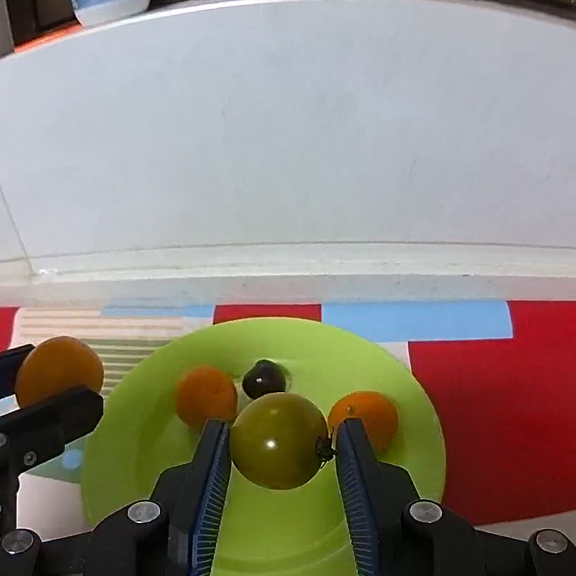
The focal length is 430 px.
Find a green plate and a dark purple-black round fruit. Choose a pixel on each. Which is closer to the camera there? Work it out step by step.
Green plate: at (282, 570), depth: about 19.3 cm
Dark purple-black round fruit: at (263, 378), depth: about 27.5 cm
Depths: 19.3 < 27.5
Closer: green plate
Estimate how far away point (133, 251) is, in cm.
34.8
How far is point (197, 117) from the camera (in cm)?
27.0
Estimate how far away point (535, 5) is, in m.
0.234
